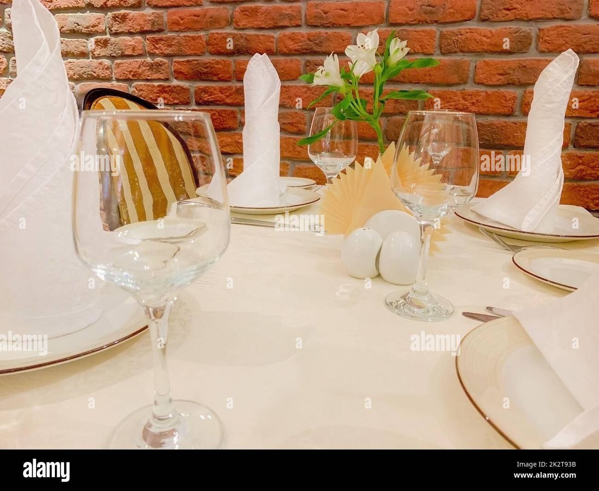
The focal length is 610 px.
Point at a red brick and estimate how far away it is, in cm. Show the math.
Pixel: (485, 40)
Opposite edges: (439, 41), (531, 39)
Size in pixels = √((531 - 439)² + (41 - 39)²) = 92 px
Actual size ≈ 20.0 cm
Depth = focal length × actual size / size in pixels = 610 × 20.0 / 92 = 132.6 cm
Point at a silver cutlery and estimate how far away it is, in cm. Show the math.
Pixel: (510, 245)
Opposite edges: (478, 229), (558, 248)
Size in pixels = √((558 - 478)² + (248 - 229)²) = 82 px
Actual size ≈ 11.6 cm
Depth = focal length × actual size / size in pixels = 610 × 11.6 / 82 = 86.3 cm
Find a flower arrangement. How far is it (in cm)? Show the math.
Pixel: (353, 78)
Opposite edges: (297, 142), (409, 50)
Size in pixels = √((409 - 297)² + (142 - 50)²) = 145 px
Actual size ≈ 22.0 cm
Depth = focal length × actual size / size in pixels = 610 × 22.0 / 145 = 92.6 cm
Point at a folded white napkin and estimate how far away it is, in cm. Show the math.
Pixel: (542, 153)
Opposite edges: (519, 229), (569, 49)
Size in pixels = √((569 - 519)² + (229 - 49)²) = 187 px
Actual size ≈ 26.8 cm
Depth = focal length × actual size / size in pixels = 610 × 26.8 / 187 = 87.4 cm
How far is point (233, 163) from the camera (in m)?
1.655
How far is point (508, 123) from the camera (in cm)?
136.3
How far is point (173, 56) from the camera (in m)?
1.626
